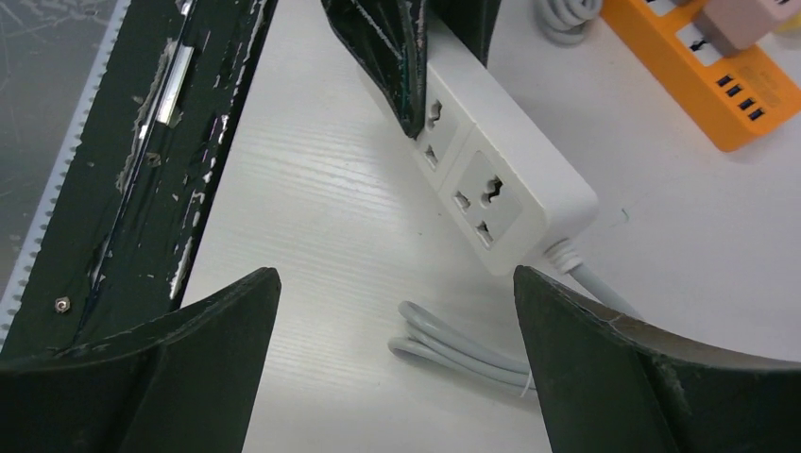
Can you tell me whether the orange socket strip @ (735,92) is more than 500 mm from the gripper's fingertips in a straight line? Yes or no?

no

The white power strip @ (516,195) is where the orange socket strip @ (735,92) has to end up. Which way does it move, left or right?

left

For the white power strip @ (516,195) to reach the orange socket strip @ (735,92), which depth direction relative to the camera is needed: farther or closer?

farther

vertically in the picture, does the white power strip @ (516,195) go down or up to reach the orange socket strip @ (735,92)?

up

